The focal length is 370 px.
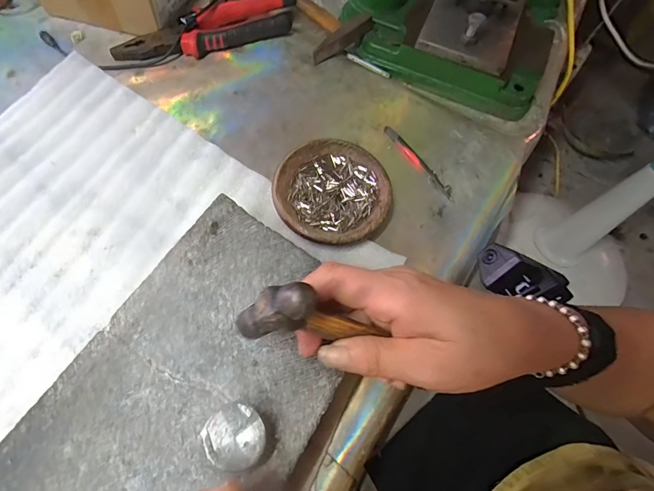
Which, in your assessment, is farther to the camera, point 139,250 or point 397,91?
point 397,91

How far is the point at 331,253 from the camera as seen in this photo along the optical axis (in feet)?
1.12

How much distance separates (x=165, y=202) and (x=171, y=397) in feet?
0.63

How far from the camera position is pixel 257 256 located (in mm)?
268

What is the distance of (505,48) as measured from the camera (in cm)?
44.1

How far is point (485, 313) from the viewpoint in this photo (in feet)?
0.65

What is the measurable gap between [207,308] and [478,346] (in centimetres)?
16.8

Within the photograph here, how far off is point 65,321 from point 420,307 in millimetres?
279

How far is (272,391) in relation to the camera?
9.18 inches

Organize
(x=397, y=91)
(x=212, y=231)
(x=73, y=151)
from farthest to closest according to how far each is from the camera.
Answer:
(x=397, y=91)
(x=73, y=151)
(x=212, y=231)

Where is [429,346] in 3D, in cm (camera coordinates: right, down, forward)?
(5.2, 5.2, 19.4)

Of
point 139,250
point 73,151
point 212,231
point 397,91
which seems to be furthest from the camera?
point 397,91

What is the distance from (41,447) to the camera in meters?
0.20

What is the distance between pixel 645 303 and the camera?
0.91 m

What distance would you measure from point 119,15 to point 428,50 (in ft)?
1.19

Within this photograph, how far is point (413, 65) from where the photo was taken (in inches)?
17.85

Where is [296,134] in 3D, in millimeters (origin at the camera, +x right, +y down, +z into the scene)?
(-35, -122, 400)

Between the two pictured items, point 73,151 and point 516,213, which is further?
point 516,213

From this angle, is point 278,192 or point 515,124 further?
point 515,124

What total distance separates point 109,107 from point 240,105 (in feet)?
0.46

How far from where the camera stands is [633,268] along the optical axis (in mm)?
985

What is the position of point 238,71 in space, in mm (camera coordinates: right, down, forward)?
(-105, -203, 423)

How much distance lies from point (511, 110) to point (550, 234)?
1.936ft
